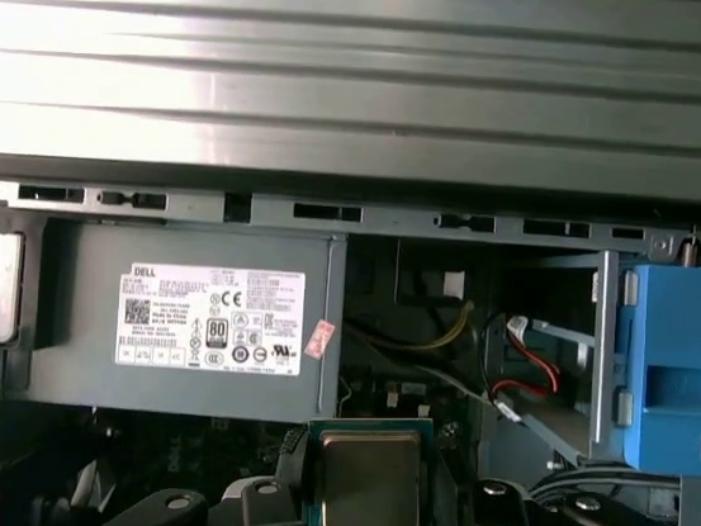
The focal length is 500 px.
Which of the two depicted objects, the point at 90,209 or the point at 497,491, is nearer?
the point at 497,491

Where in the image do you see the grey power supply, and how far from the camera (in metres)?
[178, 325], 0.208 metres

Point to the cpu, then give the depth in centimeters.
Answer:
(373, 484), 15.1 centimeters

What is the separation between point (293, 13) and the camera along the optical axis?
0.370 metres

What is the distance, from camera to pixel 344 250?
0.687ft

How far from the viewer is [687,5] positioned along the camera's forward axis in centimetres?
37.2

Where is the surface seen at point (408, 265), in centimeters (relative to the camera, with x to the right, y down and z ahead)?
(4.0, 0.2, 34.8)

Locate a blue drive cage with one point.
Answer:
[685, 374]

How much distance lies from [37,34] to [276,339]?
1.089 feet

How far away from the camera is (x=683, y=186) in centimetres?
36.9

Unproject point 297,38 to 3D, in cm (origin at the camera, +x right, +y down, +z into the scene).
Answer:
(-4.0, -16.7, 36.9)

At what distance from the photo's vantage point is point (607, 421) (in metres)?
0.202

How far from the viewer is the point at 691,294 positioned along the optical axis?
19.9 cm

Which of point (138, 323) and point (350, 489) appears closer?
point (350, 489)

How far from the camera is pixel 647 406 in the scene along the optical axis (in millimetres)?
200

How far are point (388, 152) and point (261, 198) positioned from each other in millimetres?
189

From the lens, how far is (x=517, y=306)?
1.029 ft

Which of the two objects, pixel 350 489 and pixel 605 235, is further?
pixel 605 235

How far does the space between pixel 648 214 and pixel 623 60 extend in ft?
0.755

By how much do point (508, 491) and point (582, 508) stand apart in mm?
15
